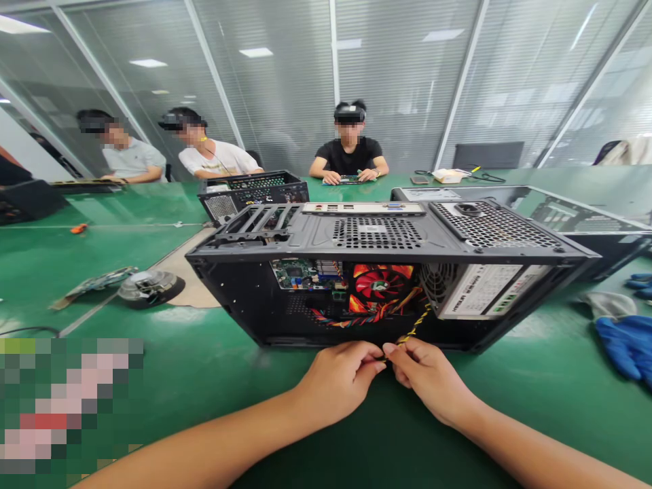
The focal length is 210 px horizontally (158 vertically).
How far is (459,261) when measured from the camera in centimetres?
17.6

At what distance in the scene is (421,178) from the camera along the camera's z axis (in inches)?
47.07

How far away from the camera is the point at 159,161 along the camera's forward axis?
1848 mm

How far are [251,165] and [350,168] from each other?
749 mm

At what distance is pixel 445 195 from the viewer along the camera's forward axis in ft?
1.99

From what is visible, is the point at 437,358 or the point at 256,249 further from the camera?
the point at 437,358

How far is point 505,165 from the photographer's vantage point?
1.53m

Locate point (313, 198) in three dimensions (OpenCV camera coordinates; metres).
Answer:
(-0.058, -0.305, 1.073)

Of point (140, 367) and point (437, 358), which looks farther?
point (140, 367)

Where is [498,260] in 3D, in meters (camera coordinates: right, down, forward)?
(0.144, 0.018, 0.173)

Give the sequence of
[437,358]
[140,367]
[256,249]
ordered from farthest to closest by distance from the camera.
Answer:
[140,367], [437,358], [256,249]

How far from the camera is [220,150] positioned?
64.05 inches

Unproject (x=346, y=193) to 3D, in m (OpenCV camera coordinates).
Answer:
(0.116, -0.381, 1.206)

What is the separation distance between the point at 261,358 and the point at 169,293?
30.0 cm

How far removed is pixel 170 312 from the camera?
0.44 meters

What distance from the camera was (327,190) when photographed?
47.55 inches

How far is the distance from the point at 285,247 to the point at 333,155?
4.921ft

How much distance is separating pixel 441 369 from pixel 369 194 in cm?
114.4

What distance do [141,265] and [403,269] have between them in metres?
0.74

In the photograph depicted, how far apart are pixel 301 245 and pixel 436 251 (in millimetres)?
122

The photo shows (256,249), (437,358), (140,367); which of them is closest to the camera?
(256,249)

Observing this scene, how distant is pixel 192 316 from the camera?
430 mm
